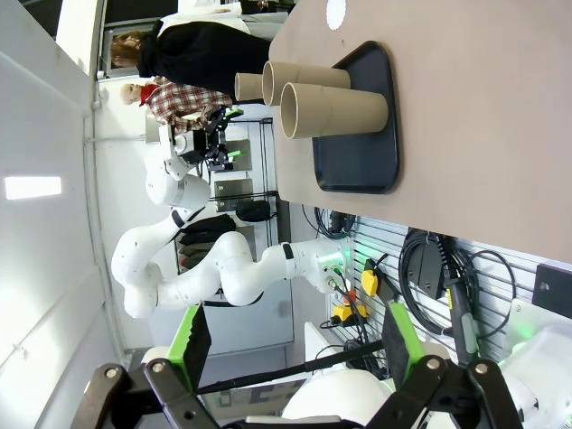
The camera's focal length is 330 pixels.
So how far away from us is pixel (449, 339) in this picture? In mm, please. 579
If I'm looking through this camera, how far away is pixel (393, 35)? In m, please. 0.441
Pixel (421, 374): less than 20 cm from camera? yes
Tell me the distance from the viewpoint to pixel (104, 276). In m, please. 3.875
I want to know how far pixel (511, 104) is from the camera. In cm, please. 27.1
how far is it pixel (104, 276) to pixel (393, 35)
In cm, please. 445.0
